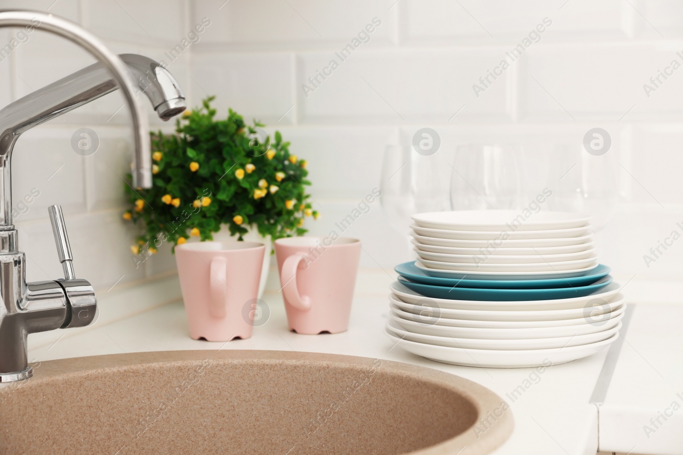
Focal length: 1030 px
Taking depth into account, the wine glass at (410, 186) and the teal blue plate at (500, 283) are 1ft apart.
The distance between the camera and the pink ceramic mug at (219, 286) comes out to 4ft.
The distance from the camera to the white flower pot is 5ft.
